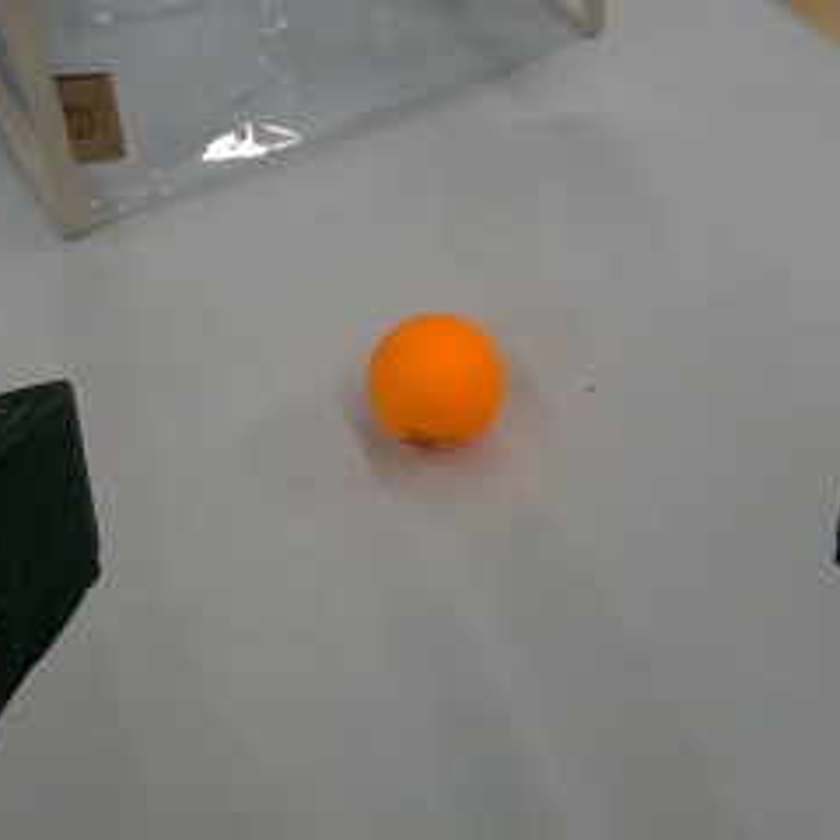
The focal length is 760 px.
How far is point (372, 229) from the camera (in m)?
0.284
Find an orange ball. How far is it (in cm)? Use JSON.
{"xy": [435, 383], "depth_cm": 20.9}
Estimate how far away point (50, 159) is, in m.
0.254
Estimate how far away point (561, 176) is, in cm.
29.8
